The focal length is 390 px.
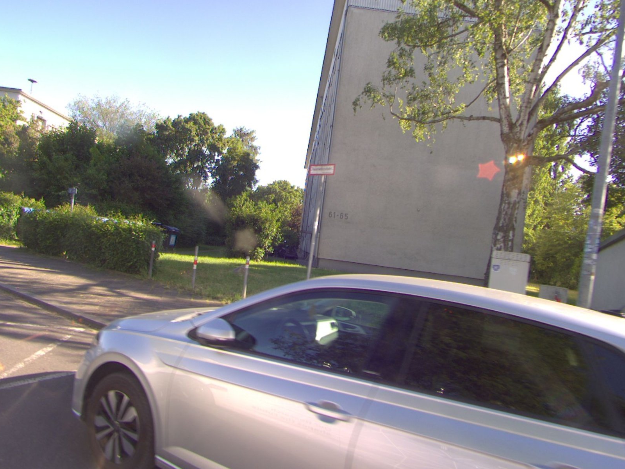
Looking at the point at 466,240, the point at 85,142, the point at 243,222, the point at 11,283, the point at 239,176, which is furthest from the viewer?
the point at 239,176

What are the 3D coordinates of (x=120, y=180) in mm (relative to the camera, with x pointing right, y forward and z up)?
(-10751, 21026, 2896)

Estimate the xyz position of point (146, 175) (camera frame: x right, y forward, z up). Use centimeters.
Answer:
(-948, 2155, 322)

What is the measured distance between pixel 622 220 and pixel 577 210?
155 inches

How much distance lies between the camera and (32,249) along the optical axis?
12401mm

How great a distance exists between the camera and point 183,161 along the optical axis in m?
44.4

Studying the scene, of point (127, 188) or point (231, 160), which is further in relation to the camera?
point (231, 160)

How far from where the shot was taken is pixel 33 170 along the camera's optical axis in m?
22.9

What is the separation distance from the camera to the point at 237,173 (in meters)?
56.8

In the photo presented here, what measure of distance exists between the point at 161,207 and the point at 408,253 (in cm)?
1501

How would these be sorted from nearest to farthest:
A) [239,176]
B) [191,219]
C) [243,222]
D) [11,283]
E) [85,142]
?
[11,283] → [243,222] → [85,142] → [191,219] → [239,176]

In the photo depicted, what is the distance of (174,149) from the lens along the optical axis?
45.2m

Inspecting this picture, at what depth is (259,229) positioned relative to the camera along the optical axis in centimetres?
1907

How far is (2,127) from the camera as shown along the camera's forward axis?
4013cm

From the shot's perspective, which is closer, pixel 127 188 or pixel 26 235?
pixel 26 235

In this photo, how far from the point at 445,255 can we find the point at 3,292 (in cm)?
1897

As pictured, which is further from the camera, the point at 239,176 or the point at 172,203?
the point at 239,176

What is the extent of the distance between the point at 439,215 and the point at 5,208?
19.6 meters

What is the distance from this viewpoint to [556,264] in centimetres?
5001

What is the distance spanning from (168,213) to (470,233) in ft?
56.9

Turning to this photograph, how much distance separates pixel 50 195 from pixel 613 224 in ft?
161

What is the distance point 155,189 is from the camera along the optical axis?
22533mm

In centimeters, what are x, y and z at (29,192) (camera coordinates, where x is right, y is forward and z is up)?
(-1657, 2176, 238)
